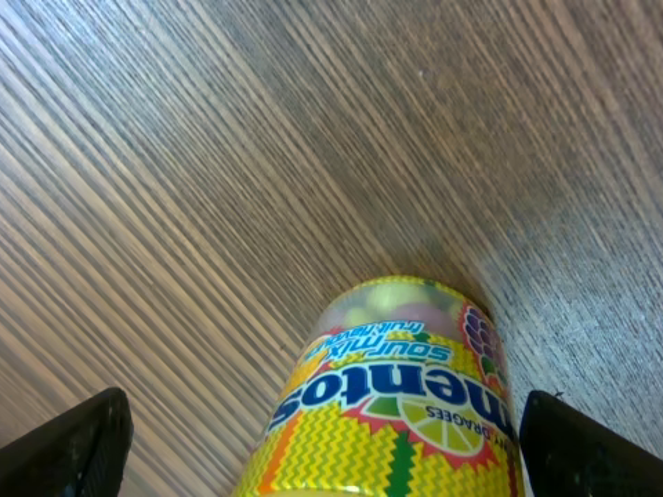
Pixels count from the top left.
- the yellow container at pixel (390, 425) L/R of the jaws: right
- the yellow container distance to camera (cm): 8.0
